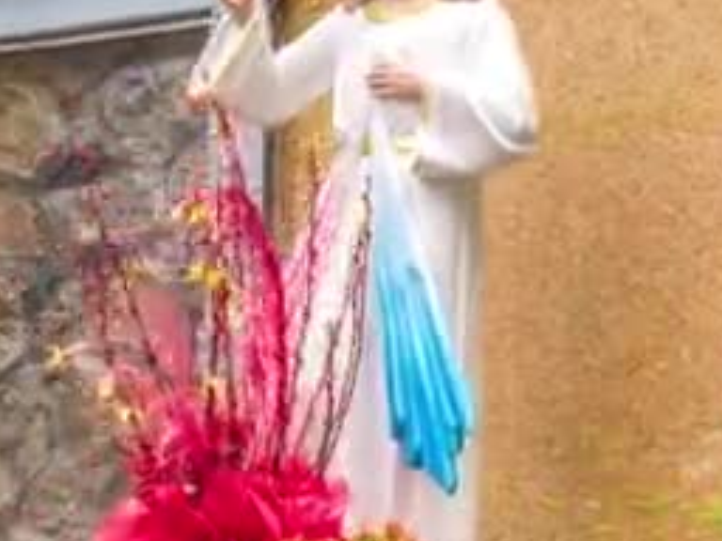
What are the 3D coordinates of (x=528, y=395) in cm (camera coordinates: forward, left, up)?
(687, -32, -24)

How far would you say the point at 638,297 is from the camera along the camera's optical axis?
22.2ft

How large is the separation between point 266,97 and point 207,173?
1112 mm

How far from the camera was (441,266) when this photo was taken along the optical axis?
6.41 m

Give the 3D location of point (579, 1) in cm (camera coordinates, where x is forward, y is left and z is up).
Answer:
(694, -42, 52)

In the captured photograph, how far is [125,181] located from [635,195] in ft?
5.46

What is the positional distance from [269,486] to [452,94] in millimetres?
821

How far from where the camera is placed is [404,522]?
6.28 metres

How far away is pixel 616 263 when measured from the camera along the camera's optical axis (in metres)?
6.80

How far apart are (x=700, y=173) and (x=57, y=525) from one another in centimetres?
204

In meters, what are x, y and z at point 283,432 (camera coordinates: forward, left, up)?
(6.14, 0.13, -0.28)

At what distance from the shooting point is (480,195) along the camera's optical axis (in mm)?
6596

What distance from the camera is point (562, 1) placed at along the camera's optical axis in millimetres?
6970

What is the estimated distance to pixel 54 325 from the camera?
8.15m

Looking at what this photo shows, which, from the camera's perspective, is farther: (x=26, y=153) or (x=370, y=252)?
(x=26, y=153)

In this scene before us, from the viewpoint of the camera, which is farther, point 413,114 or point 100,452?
point 100,452

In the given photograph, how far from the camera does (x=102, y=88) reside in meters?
8.16

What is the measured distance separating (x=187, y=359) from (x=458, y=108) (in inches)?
28.5

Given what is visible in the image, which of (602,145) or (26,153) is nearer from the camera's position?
(602,145)

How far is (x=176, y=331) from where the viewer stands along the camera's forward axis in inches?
271

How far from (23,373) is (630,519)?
199 centimetres
